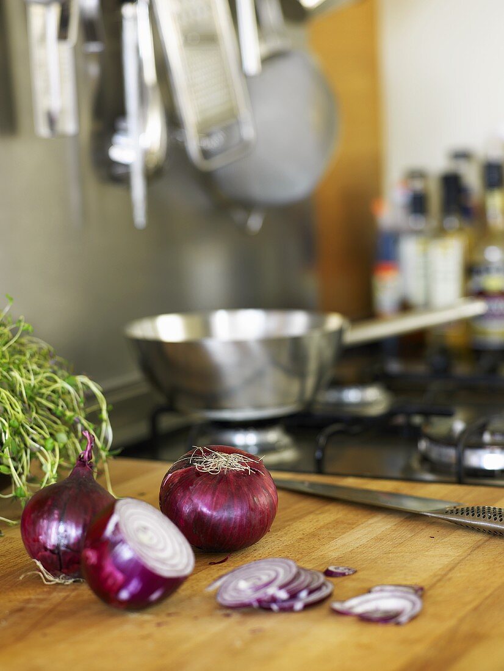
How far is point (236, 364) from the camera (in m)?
0.916
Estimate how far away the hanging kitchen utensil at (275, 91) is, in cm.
121.9
